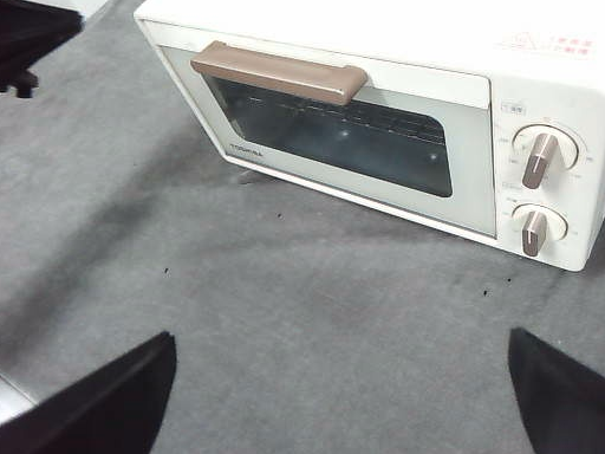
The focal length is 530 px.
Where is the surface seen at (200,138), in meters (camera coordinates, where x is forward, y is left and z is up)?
(0.653, 0.123, 0.106)

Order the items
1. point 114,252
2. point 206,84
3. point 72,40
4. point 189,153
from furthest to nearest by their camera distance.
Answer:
point 72,40 → point 189,153 → point 114,252 → point 206,84

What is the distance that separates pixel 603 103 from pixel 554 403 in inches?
8.44

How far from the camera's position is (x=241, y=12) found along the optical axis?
0.391 meters

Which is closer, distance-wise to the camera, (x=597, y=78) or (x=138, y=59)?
(x=597, y=78)

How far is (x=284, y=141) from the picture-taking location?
496 mm

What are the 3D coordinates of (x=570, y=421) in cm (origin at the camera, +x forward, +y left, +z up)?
(9.2, -4.7, -3.4)

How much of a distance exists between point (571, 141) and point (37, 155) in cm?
66.8

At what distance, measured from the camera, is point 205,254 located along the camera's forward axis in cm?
54.3

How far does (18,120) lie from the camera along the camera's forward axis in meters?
0.797

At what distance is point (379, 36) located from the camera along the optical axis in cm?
32.8

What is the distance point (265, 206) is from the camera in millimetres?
556

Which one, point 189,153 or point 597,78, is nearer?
point 597,78

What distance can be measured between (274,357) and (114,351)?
15.9 centimetres

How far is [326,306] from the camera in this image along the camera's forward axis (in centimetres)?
46.5

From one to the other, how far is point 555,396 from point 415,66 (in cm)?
25.1

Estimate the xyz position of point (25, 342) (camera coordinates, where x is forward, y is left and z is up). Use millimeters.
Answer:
(545, 269, -112)

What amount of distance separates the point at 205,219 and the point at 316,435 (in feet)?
0.857

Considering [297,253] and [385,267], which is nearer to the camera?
[385,267]

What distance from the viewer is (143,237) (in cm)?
58.3

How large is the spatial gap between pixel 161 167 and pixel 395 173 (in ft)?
1.062

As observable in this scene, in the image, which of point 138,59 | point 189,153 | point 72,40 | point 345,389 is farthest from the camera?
point 72,40

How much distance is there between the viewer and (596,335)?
381 millimetres
